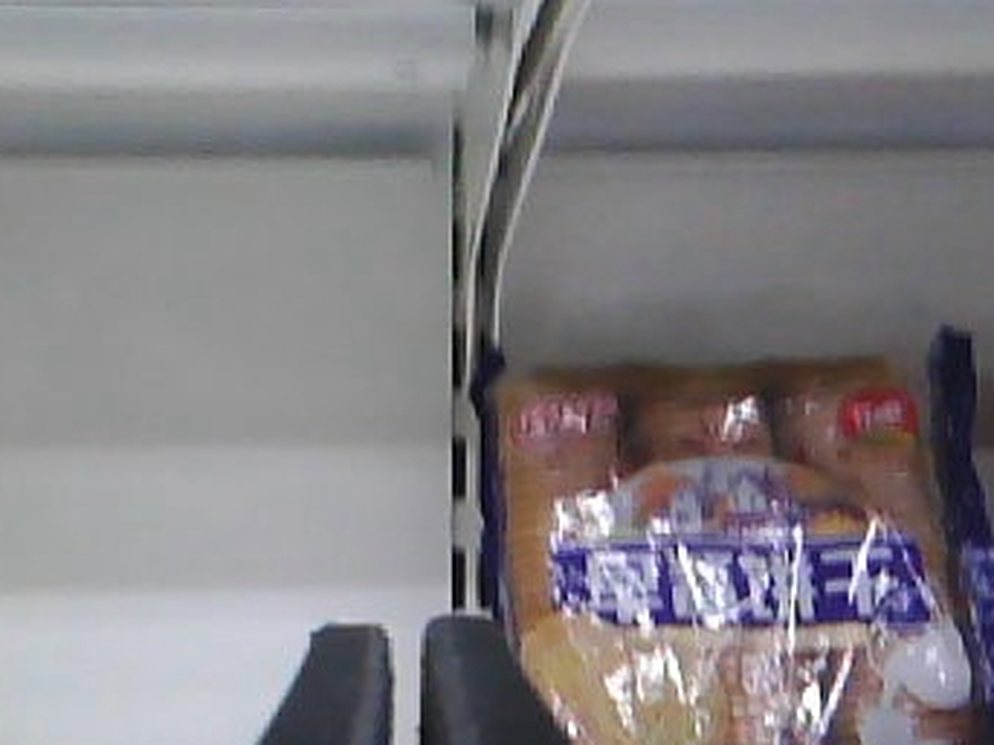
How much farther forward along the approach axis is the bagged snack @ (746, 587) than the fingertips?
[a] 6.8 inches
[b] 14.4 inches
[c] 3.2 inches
[b] 14.4 inches

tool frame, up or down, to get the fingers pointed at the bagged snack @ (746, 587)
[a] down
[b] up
[a] down

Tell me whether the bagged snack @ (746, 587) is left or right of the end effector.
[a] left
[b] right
[b] right

